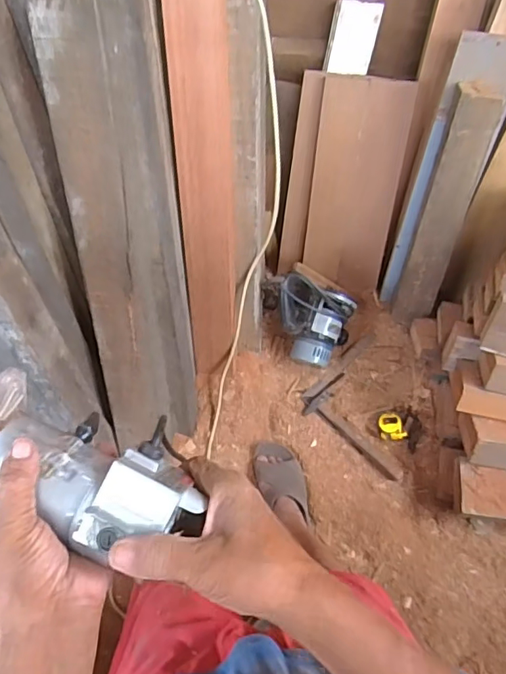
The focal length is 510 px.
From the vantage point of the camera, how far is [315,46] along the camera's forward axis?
4.190 ft

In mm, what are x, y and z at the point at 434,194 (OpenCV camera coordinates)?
(422, -330, 1191)

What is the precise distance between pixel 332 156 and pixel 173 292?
0.573 meters

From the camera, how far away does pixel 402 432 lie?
4.172ft

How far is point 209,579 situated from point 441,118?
111.4 cm

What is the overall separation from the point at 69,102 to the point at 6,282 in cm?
31.0

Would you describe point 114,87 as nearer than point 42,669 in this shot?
No

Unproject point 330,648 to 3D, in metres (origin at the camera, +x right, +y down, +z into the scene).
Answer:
(0.049, 0.196, 0.323)

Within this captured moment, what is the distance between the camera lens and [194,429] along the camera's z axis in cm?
132.6

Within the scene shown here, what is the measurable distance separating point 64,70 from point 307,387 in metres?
0.919

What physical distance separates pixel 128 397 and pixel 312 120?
2.675 feet

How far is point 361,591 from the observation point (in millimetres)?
738

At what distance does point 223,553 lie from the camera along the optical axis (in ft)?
1.061

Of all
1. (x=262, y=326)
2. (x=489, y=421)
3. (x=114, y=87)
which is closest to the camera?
(x=114, y=87)

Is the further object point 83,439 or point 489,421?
point 489,421

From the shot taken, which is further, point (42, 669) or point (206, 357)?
point (206, 357)

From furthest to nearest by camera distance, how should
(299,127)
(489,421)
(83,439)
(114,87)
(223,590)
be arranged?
(299,127), (489,421), (114,87), (83,439), (223,590)

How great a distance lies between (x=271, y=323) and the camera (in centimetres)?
145.6

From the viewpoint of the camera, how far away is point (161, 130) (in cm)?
100.0

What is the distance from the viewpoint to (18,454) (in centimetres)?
34.2

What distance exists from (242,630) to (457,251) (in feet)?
3.833

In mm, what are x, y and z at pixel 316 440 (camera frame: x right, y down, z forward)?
(161, 262, 1298)

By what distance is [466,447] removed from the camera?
45.79 inches
